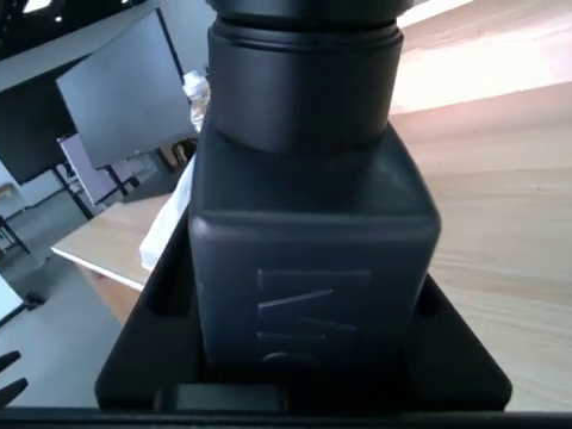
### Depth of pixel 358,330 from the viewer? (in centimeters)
Around 6.8 centimeters.

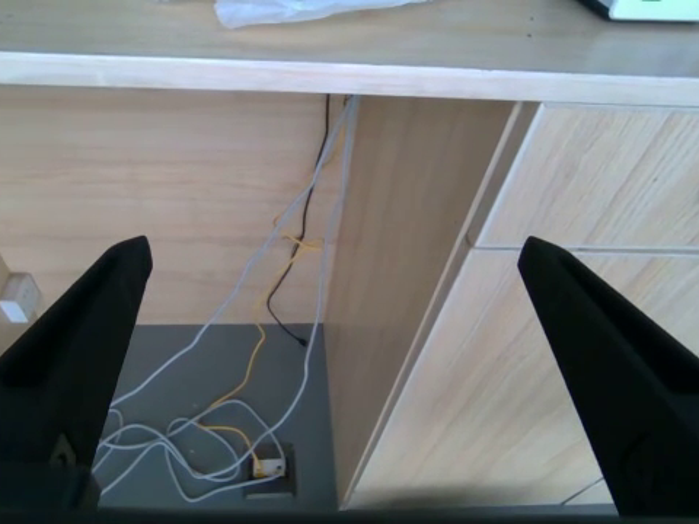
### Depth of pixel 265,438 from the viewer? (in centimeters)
Around 108.9 centimeters.

